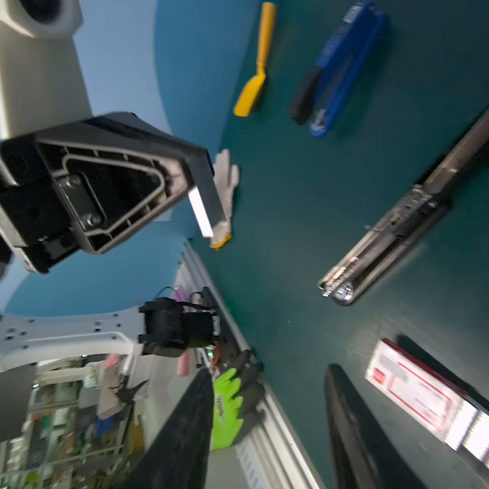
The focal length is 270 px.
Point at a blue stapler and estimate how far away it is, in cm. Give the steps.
Position in the image: (340, 71)
Edges: (319, 55), (358, 77)
Size in the image = sqrt((358 - 319)^2 + (77 - 55)^2) = 45 px
Physical size: about 5.6 cm
Distance = focal length * physical size / size in the image = 270 * 5.6 / 45 = 33.6 cm
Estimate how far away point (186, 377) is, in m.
0.641
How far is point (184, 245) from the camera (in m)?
0.805
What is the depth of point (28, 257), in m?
0.137
